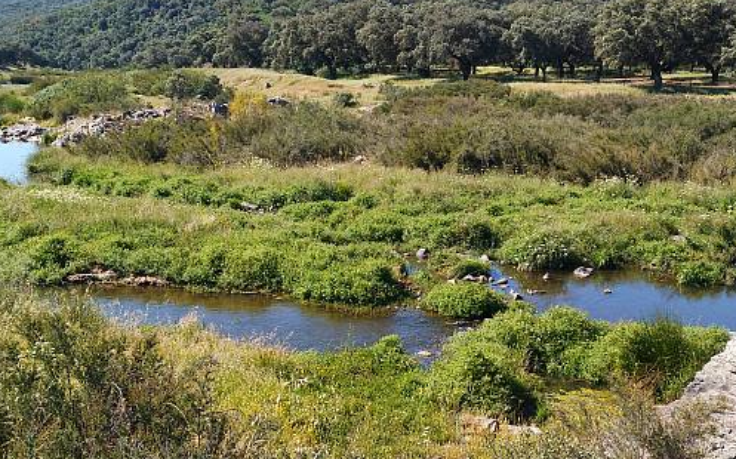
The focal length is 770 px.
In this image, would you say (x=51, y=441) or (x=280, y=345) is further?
(x=280, y=345)

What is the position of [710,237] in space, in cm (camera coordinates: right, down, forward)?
(1027, 25, 2281)

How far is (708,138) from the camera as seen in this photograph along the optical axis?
34983 mm

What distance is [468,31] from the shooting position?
7503 cm

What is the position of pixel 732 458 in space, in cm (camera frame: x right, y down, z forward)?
(429, 269, 888)

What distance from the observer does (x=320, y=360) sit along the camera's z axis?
14.3 metres

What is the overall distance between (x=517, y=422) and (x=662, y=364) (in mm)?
3620

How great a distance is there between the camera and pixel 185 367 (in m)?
10.9

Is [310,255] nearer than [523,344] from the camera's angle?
No

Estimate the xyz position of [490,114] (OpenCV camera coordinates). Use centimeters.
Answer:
(685, -639, 4272)

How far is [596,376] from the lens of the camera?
1408 cm

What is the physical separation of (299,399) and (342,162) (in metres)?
26.3

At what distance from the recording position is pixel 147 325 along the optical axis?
1665 cm

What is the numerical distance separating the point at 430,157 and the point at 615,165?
817cm

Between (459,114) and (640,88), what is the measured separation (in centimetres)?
2465

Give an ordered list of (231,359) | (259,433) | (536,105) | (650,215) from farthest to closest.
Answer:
(536,105)
(650,215)
(231,359)
(259,433)

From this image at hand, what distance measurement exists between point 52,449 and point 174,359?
4.39m

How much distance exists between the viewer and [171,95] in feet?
227

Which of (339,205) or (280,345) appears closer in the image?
(280,345)

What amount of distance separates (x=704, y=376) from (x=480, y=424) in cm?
389

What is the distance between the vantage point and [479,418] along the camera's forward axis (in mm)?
11870

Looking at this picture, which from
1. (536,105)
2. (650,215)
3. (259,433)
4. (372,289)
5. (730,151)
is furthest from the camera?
(536,105)

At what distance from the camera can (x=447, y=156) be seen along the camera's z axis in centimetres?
3458
